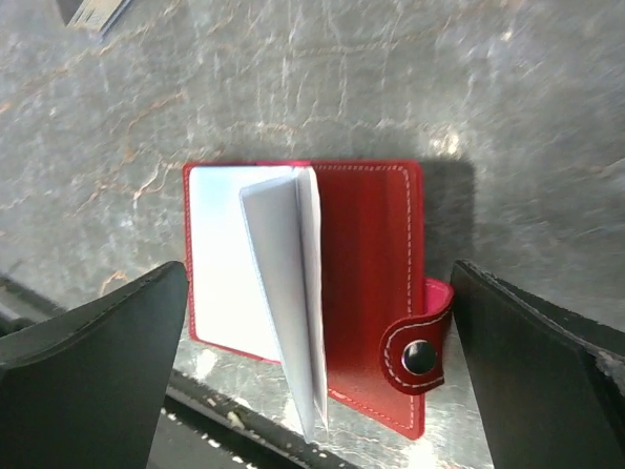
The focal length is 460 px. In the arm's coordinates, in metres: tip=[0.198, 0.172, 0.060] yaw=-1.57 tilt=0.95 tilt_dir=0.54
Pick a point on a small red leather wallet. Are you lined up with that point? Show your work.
Small red leather wallet: pixel (372, 274)
Spot straight below the gripper: (359, 257)
Gap right in the picture ≈ 0.005 m
Gap up in the picture ≈ -0.006 m
Picture right, in the arm's axes = (cos(yaw), sin(yaw)) = (cos(-1.57), sin(-1.57)) = (0.001, -1.000)
Picture up, in the arm's axes = (-sin(yaw), cos(yaw)) = (1.000, 0.001)
Move = gap right × picture right + gap up × picture up = 0.005 × (0.001, -1.000) + (-0.006) × (1.000, 0.001) = (-0.006, -0.005) m
Target = tip + move = (0.198, 0.172) + (-0.006, -0.005) = (0.192, 0.167) m
Distance to move = √((-0.006)² + (-0.005)²) = 0.008 m
Lined up (within 0.02 m)? 0.008 < 0.02, so yes
